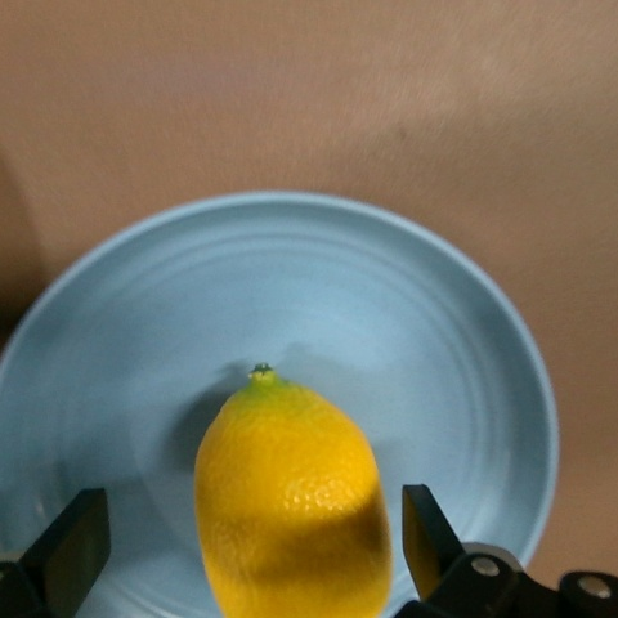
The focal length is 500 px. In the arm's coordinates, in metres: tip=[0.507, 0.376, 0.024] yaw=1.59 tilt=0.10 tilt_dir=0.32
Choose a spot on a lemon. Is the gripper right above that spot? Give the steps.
Lemon: pixel (291, 514)
Spot straight below the gripper: (257, 492)
Offset right in the picture ≈ 0.010 m
Offset up in the picture ≈ 0.013 m (measured in the arm's xy plane; from this camera angle, the point appears below the landing spot)
Picture right, in the arm's axes = (cos(yaw), sin(yaw)) = (cos(1.59), sin(1.59)) = (-0.019, 1.000)
Picture up, in the arm's axes = (-sin(yaw), cos(yaw)) = (-1.000, -0.019)
Move = offset right × picture right + offset up × picture up = 0.010 × (-0.019, 1.000) + 0.013 × (-1.000, -0.019) = (-0.013, 0.010) m
Target = tip + move = (0.507, 0.376) + (-0.013, 0.010) = (0.494, 0.386) m
Distance to move = √((-0.013)² + 0.010²) = 0.016 m
Lined up (within 0.02 m)? 0.016 < 0.02, so yes
